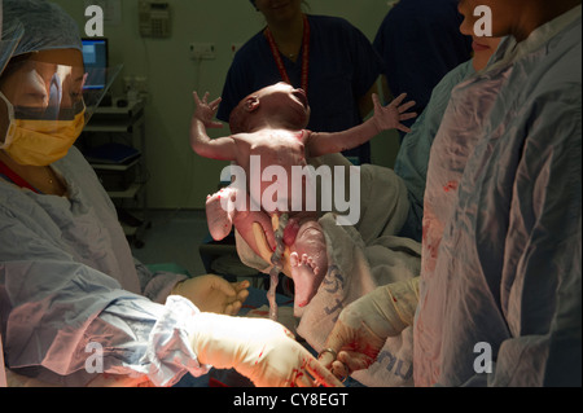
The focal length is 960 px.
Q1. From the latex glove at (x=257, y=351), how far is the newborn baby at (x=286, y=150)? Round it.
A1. 0.3 metres

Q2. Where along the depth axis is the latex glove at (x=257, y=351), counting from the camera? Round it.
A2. 1.4 metres

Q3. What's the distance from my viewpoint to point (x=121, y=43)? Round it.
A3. 1.5 metres

